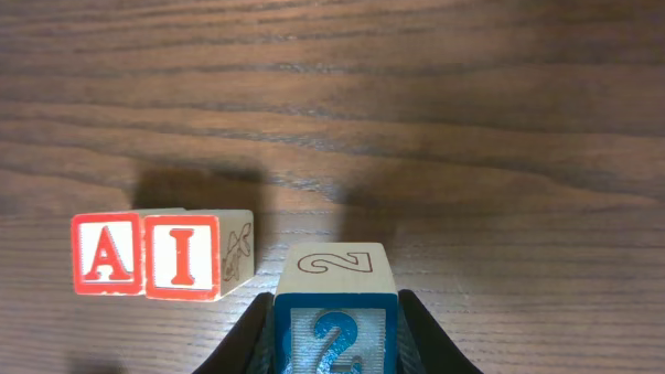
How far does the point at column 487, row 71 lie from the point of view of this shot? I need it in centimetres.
13.6
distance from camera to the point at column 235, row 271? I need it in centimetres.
13.3
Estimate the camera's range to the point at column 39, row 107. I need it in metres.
0.173
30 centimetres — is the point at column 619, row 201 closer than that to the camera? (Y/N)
Y
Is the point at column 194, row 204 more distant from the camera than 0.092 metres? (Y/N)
Y
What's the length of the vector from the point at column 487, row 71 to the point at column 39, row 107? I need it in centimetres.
20.6
